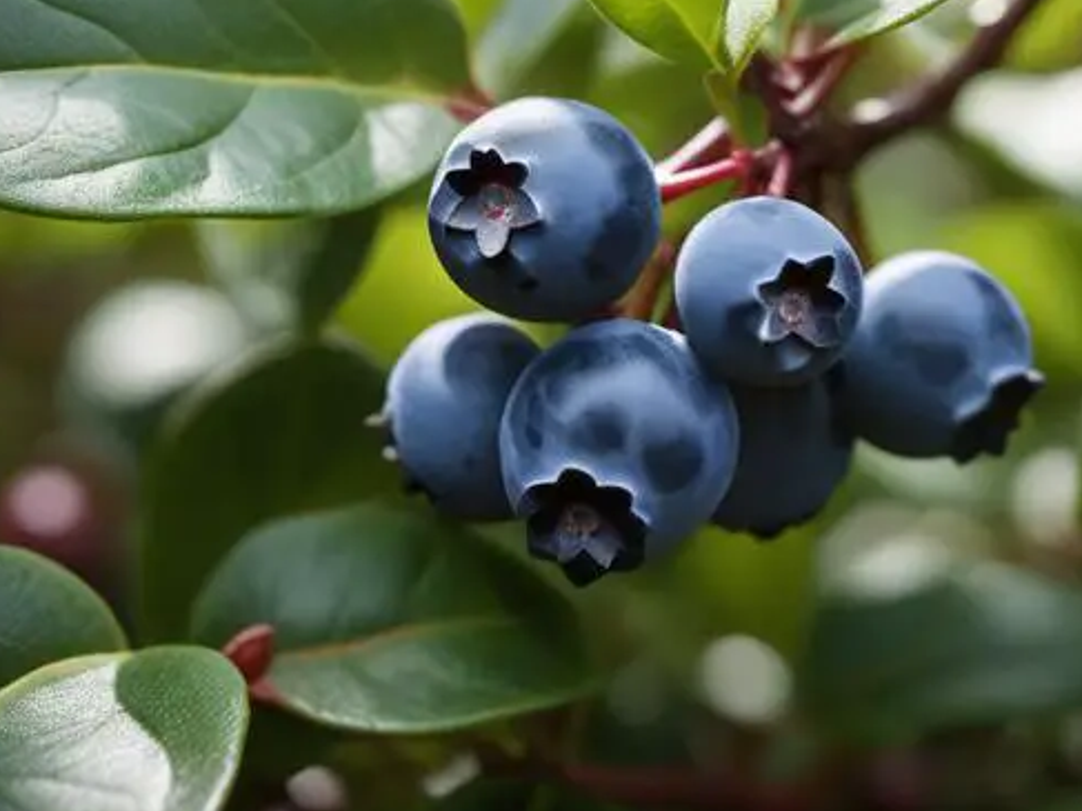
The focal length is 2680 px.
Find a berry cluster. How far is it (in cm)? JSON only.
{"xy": [660, 387], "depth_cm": 14.4}
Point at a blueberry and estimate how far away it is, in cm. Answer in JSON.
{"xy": [616, 447], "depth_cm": 14.2}
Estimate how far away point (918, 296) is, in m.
0.156
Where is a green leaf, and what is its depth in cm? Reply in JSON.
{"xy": [396, 623], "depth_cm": 16.1}
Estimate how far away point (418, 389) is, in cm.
15.1
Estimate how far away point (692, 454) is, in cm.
14.5
